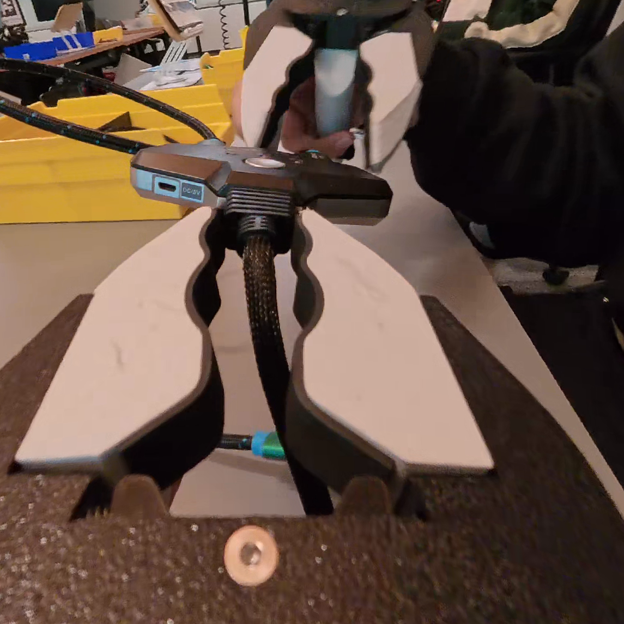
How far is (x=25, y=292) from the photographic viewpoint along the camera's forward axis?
1.193 ft

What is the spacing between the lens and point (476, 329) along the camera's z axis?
0.306m

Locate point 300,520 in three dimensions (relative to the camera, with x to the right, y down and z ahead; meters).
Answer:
(-0.002, 0.024, 0.056)

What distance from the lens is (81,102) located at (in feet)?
1.837

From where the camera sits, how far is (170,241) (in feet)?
0.344

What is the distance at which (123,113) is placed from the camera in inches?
21.87

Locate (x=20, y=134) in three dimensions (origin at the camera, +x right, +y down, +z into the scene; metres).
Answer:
(-0.406, -0.248, 0.532)

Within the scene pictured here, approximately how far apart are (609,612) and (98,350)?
77mm

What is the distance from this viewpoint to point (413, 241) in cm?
39.6

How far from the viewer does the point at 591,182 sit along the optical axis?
1.116ft

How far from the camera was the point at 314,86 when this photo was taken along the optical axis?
262 millimetres

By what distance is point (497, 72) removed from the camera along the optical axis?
332 millimetres

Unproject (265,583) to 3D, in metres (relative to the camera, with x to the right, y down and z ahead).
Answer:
(-0.006, 0.029, 0.052)
